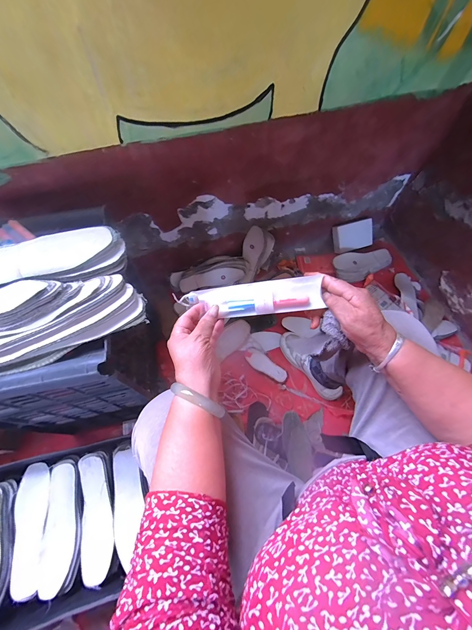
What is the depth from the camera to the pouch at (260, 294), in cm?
39.5
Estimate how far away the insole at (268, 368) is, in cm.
86.2
